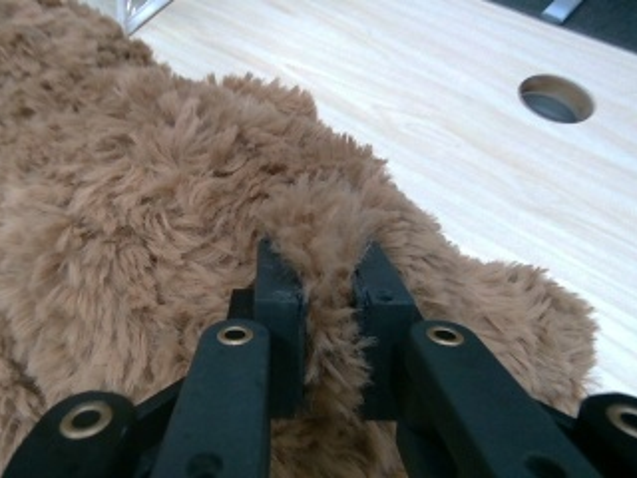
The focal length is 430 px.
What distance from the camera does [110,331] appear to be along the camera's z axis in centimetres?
8.8

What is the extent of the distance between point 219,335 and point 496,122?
28.3cm

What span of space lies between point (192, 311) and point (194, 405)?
0.122 ft

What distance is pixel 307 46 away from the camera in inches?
12.93

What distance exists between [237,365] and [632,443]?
0.165 ft

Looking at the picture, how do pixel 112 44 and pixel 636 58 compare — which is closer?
pixel 112 44

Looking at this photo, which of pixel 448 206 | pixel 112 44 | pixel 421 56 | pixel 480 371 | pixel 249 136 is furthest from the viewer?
pixel 421 56

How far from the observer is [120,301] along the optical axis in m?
0.09

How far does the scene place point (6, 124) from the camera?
0.14m

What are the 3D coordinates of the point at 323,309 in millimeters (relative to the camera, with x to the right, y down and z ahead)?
(1, 13, 82)

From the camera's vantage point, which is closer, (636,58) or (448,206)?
(448,206)

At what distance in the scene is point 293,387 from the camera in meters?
0.08

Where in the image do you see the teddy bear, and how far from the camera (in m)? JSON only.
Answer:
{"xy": [104, 228], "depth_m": 0.098}

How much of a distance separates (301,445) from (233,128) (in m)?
0.09

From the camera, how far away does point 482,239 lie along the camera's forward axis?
0.25 meters

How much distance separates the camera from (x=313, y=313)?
82 millimetres

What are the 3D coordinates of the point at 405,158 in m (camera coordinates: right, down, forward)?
(0.053, -0.050, 0.277)

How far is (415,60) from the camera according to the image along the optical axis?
12.92 inches
